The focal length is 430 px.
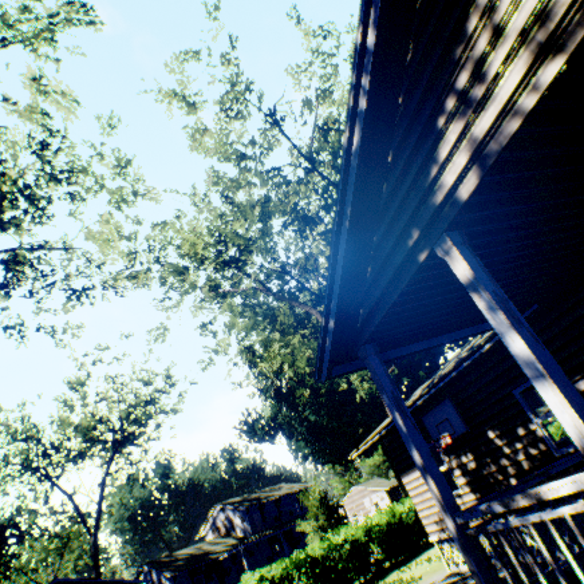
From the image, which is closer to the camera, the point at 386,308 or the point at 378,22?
the point at 378,22

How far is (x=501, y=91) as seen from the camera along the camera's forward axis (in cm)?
355

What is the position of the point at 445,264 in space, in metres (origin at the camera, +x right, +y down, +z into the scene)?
(1.83, -0.33, 5.11)

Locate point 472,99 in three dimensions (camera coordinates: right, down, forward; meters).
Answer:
(1.61, -1.72, 3.82)

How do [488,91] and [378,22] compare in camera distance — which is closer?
[488,91]

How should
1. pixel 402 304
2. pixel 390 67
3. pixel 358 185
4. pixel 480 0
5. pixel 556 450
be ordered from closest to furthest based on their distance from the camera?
pixel 480 0 → pixel 390 67 → pixel 358 185 → pixel 402 304 → pixel 556 450

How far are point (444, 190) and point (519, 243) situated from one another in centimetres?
175

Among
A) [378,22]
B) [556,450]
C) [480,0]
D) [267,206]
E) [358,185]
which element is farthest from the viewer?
[267,206]

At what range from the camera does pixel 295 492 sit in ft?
177

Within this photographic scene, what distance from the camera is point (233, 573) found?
1765 inches

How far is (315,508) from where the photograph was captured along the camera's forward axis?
24.9 meters

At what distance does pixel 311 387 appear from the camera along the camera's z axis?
50.2 metres

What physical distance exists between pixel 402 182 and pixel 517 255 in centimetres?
209

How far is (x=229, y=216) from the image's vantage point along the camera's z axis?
2202 cm

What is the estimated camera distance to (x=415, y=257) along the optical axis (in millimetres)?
4941

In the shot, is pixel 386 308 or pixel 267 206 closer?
pixel 386 308

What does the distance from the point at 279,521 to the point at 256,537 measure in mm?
8110

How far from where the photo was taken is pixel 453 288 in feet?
19.3

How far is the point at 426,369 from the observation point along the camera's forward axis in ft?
202

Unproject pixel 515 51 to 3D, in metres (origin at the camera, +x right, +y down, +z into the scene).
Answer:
(1.76, -1.90, 3.37)

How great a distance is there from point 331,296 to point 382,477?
6846 cm

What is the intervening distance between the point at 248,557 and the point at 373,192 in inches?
2028

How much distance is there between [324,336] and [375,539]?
1993 centimetres
